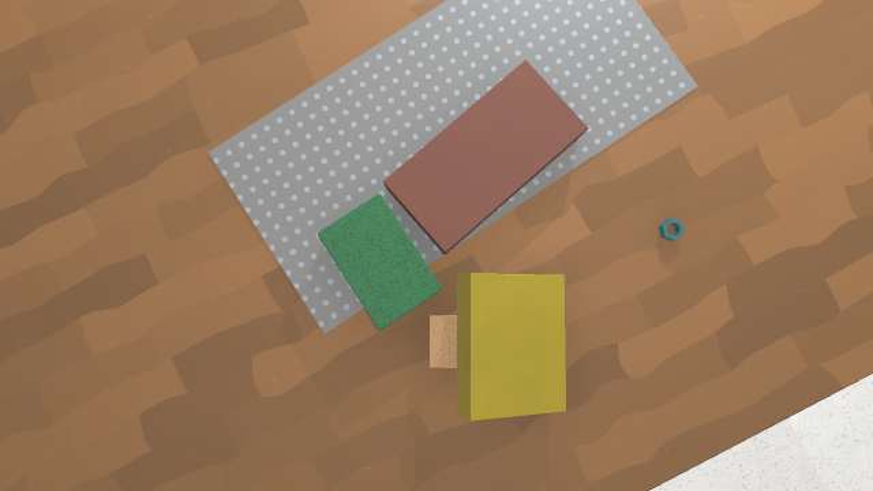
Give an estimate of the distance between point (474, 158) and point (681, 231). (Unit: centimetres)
21.4
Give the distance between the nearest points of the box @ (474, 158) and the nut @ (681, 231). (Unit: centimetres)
11.7
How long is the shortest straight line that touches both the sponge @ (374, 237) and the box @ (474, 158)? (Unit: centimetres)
0.9
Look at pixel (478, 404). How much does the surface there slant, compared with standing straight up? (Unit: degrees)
69
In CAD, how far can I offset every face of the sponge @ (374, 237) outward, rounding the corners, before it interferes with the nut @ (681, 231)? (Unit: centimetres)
22.1
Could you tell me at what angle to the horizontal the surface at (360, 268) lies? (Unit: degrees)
0
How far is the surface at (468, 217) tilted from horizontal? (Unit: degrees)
0
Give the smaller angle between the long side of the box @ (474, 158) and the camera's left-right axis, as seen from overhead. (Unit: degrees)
41
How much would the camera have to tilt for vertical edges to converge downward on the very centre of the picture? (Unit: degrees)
5
